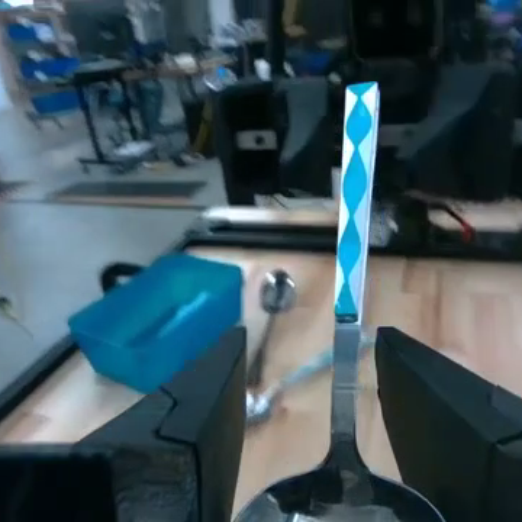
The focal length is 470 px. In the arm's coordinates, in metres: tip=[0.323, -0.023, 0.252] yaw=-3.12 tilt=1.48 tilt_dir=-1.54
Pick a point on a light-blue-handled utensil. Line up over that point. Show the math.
Light-blue-handled utensil: pixel (341, 492)
Where the gripper would land: below the picture
Gap right in the picture ≈ 0.002 m
Gap up in the picture ≈ -0.033 m, after correcting for the viewing angle (in raw pixels, the point is above the landing spot)
Picture right, in the arm's axes = (cos(yaw), sin(yaw)) = (cos(-3.12), sin(-3.12)) = (-1.000, -0.022)
Picture up, in the arm's axes = (-sin(yaw), cos(yaw)) = (0.022, -1.000)
Move = gap right · picture right + gap up · picture up = 0.002 · (-1.000, -0.022) + (-0.033) · (0.022, -1.000) = (-0.003, 0.033) m
Goal = tip + move = (0.323, -0.023) + (-0.003, 0.033) = (0.320, 0.010) m
Length of the move = √((-0.003)² + 0.033²) = 0.033 m
Already lined up (within 0.02 m)? 0.033 ≥ 0.02, so no
